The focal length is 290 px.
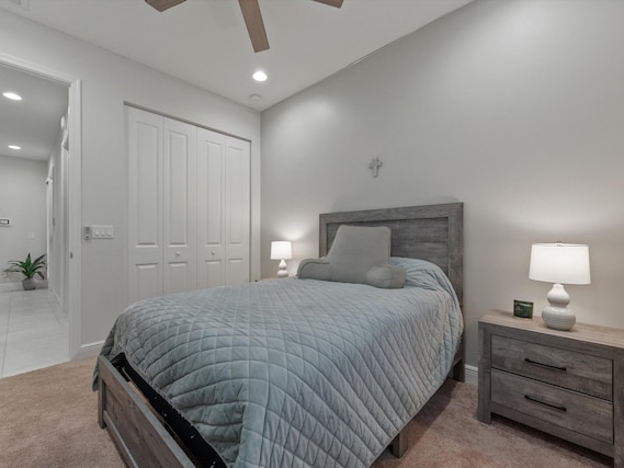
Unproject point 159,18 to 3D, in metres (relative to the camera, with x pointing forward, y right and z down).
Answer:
(2.23, -1.20, -1.70)

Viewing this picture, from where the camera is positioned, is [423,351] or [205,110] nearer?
[423,351]

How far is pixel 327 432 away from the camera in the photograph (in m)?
0.87

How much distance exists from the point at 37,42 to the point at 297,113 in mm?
2330

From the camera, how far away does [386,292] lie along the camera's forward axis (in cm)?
178

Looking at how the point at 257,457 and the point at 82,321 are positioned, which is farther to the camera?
the point at 82,321

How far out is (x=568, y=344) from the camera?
1.45 metres

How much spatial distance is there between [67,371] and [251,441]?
2367 mm

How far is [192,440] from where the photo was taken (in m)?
0.97

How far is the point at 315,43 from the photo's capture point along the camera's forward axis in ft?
8.35

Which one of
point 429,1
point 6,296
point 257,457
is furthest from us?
point 6,296

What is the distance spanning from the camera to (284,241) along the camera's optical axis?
11.0 feet

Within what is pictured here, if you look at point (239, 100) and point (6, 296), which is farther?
point (6, 296)

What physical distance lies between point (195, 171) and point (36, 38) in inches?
61.8

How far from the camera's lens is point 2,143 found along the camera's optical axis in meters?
4.71

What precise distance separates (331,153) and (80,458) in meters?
2.89

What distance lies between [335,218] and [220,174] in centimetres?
155

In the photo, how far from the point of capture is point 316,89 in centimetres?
322

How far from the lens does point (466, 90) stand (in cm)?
220

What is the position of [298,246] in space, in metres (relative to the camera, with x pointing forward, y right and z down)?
(3.38, -0.16, 0.14)

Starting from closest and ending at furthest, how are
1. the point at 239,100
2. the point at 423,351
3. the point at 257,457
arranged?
the point at 257,457 → the point at 423,351 → the point at 239,100

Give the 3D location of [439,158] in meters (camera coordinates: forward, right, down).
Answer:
(2.32, 1.01, -0.60)

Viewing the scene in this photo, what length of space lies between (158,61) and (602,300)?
154 inches
